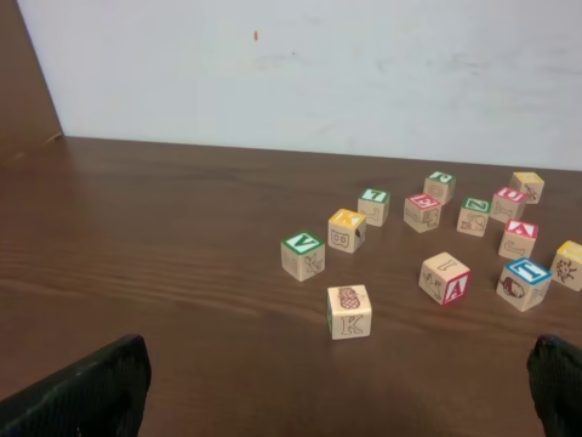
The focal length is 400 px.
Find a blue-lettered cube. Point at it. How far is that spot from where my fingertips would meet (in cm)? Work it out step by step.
Where the fingertips would meet: at (331, 358), depth ≈ 9.5 cm
Blue-lettered cube: at (525, 278), depth ≈ 32.9 cm
Forward = object depth - fingertip depth = 32.9 - 9.5 = 23.4 cm
Right of the fingertips ≈ 16.0 cm
Down from the fingertips ≈ 1.6 cm
Straight-line distance = √(forward² + right² + down²) = √(23.4² + 16.0² + 1.6²) = 28.4 cm
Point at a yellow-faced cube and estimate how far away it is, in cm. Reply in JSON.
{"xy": [574, 262], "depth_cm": 35.4}
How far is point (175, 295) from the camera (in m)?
0.346
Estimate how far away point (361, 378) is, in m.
0.280
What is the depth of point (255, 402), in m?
0.263
